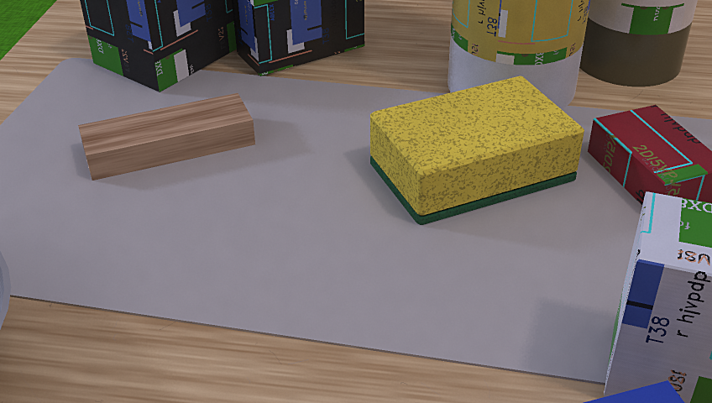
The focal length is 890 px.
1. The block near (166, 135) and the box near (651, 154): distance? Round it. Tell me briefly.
Roughly 29 centimetres.
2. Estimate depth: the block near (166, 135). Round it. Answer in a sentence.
It's 54 centimetres away.
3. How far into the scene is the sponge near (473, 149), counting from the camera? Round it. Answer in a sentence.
I'd estimate 49 centimetres.
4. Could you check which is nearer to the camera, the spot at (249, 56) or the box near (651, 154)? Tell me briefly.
the box near (651, 154)
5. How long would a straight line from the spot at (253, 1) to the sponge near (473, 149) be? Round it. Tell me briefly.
Around 20 centimetres, point to point.
